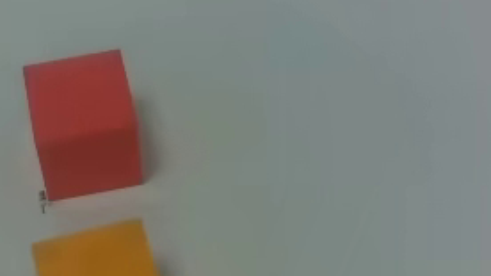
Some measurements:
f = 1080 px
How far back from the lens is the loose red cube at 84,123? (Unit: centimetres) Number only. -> 41.6
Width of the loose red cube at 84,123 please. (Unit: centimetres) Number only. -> 4.1
